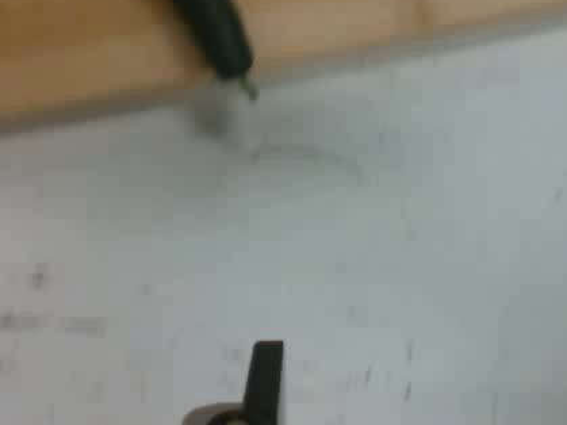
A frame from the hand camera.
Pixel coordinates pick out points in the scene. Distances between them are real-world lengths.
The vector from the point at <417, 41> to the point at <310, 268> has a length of 0.108 metres.
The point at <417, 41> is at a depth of 0.349 metres.
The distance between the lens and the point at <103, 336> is 0.353 metres.
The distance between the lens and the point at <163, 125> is 0.356 metres.
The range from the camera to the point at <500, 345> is 0.342 metres.
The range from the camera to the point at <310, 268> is 0.348 metres.
